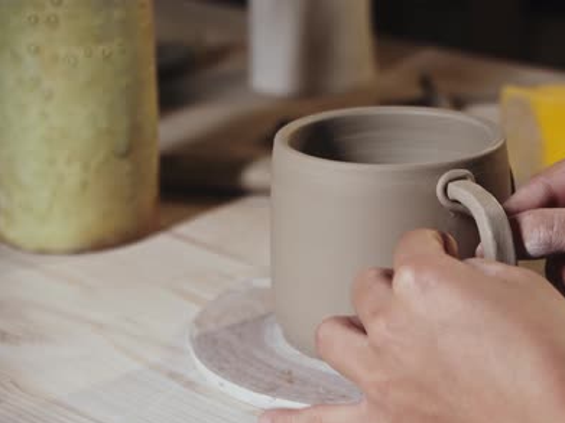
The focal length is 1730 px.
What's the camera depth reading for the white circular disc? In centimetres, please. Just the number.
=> 73.6
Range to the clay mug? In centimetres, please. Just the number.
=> 68.7
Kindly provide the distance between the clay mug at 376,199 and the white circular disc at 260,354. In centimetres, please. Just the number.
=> 9.6
